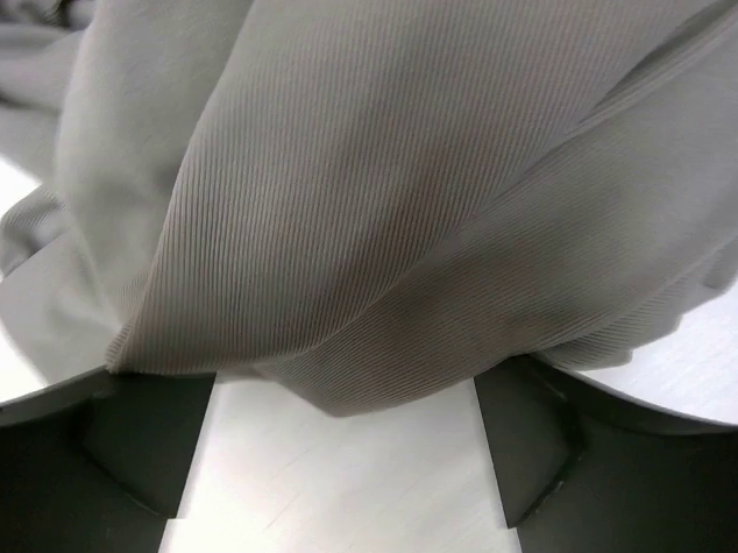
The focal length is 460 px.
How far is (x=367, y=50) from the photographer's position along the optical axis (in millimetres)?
81

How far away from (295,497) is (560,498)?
0.167 metres

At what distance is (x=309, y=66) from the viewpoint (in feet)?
0.274

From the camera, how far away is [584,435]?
0.072 metres

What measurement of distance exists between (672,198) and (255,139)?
0.088 meters

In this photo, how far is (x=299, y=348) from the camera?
3.95 inches

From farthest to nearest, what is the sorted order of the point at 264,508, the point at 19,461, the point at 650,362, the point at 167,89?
1. the point at 264,508
2. the point at 650,362
3. the point at 167,89
4. the point at 19,461

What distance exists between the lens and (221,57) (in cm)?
11.0

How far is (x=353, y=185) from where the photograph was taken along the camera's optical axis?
0.289 ft

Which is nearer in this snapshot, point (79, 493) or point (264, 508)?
point (79, 493)

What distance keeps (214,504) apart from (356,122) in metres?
0.206

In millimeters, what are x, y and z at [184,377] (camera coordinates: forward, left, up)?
(118, 48, -26)

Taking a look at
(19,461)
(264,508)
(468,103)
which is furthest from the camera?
(264,508)

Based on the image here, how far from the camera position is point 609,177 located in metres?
0.096

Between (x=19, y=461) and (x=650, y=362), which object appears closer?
(x=19, y=461)

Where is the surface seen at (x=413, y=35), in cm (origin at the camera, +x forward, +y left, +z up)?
(8.0, -0.8, 4.2)

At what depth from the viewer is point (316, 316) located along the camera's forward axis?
0.319 ft

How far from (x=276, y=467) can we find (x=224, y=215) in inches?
6.13

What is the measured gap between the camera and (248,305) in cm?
9.5

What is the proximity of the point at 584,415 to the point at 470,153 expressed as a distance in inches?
1.96

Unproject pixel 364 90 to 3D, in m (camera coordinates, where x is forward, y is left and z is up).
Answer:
(0.083, 0.001, 0.034)

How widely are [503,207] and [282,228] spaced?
47 millimetres
